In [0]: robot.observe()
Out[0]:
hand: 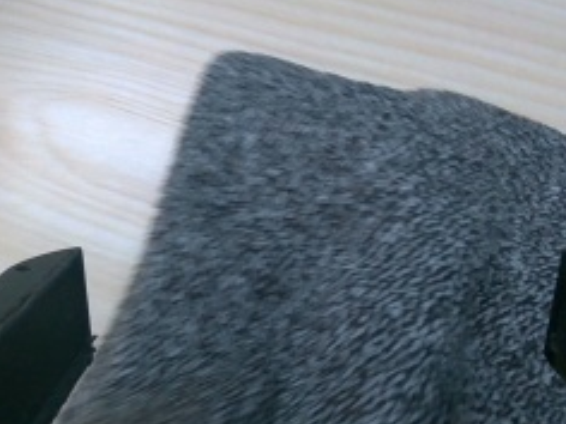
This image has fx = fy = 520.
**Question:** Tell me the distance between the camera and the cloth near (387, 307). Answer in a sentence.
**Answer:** The camera sees the cloth near (387, 307) at a depth of 115 mm.

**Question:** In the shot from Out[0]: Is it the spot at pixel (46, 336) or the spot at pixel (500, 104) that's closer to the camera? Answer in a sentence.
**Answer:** Of the spot at pixel (46, 336) and the spot at pixel (500, 104), nearest the camera position is the spot at pixel (46, 336).

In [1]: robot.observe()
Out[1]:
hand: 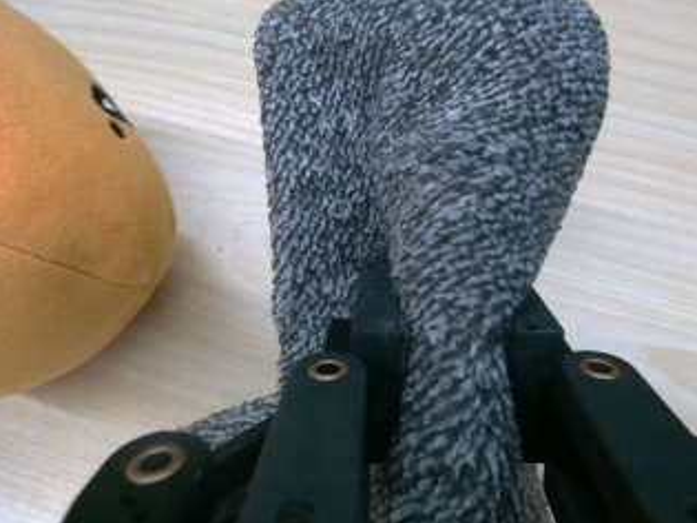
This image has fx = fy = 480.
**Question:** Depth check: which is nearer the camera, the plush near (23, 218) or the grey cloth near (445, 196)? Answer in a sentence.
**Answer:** Looking at the plush near (23, 218) and the grey cloth near (445, 196), the camera sits closer to the grey cloth.

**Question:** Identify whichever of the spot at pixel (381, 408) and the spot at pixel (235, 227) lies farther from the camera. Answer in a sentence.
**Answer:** Of the pair the spot at pixel (381, 408) and the spot at pixel (235, 227), the one farther out is the spot at pixel (235, 227).

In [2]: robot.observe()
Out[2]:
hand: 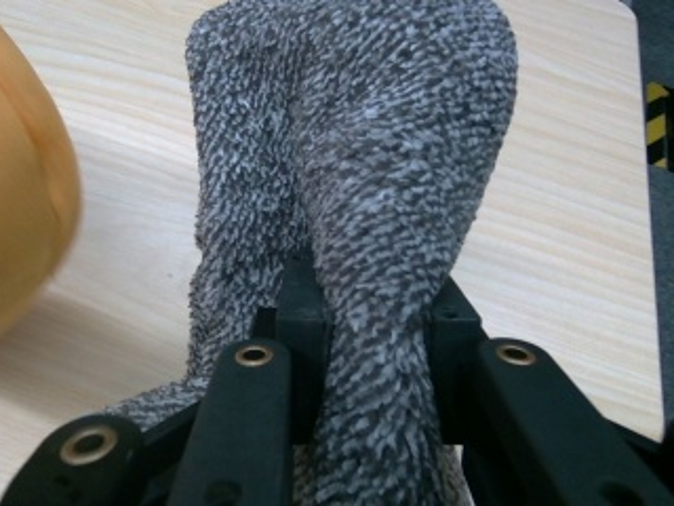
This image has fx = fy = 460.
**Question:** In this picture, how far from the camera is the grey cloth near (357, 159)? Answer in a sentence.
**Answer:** Relative to the camera, the grey cloth near (357, 159) sits at a depth of 86 mm.

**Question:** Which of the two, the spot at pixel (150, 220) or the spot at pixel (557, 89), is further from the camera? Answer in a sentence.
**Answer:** From the camera's viewpoint, the farther of the spot at pixel (150, 220) and the spot at pixel (557, 89) is the spot at pixel (557, 89).

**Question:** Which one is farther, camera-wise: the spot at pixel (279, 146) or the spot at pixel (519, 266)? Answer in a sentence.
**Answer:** Given the spot at pixel (279, 146) and the spot at pixel (519, 266), the farther one from the lens is the spot at pixel (519, 266).

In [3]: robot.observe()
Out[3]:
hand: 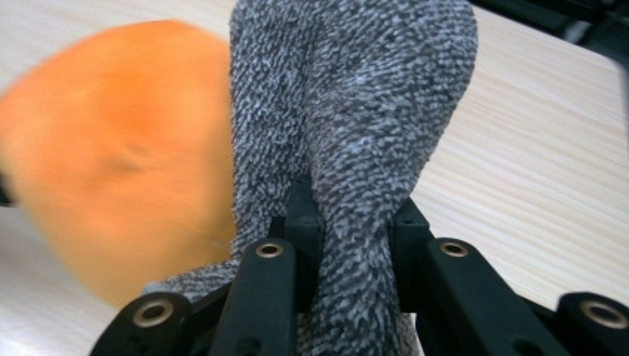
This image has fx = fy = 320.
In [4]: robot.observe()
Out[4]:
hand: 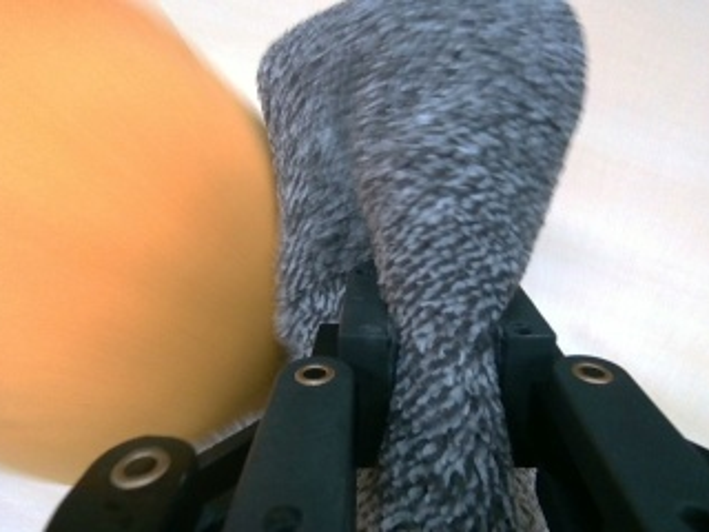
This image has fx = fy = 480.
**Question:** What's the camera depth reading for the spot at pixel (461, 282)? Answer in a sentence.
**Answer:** In camera coordinates, the spot at pixel (461, 282) has a depth of 77 mm.

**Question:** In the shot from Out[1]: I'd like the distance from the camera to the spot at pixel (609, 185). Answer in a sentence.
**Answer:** In camera coordinates, the spot at pixel (609, 185) has a depth of 204 mm.

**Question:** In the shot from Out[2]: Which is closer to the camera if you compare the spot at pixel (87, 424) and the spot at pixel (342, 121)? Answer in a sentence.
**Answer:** Checking the spot at pixel (87, 424) against the spot at pixel (342, 121), the one with less depth is the spot at pixel (87, 424).

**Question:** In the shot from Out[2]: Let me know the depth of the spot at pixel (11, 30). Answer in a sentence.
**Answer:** The z-distance from the camera to the spot at pixel (11, 30) is 275 mm.

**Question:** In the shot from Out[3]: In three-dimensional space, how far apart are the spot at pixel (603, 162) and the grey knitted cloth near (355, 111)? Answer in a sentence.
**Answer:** Between the spot at pixel (603, 162) and the grey knitted cloth near (355, 111), the distance is 309 mm.

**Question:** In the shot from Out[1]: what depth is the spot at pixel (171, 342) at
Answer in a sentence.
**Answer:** Seen from the camera, the spot at pixel (171, 342) lies at a depth of 187 mm.

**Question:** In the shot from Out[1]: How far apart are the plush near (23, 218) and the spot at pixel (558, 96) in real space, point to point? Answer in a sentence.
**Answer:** distance from the plush near (23, 218) to the spot at pixel (558, 96) is roughly 120 mm

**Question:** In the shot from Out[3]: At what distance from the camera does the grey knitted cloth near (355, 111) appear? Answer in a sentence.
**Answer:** The grey knitted cloth near (355, 111) lies at roughly 84 mm from the camera.

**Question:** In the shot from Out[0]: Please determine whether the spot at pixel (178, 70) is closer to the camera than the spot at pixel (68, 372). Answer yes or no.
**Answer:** no

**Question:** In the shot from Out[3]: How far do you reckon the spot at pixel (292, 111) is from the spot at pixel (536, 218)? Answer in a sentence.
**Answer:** The spot at pixel (292, 111) and the spot at pixel (536, 218) sit about 227 mm from each other.

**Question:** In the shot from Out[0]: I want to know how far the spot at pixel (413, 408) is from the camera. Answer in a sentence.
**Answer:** Seen from the camera, the spot at pixel (413, 408) lies at a depth of 105 mm.

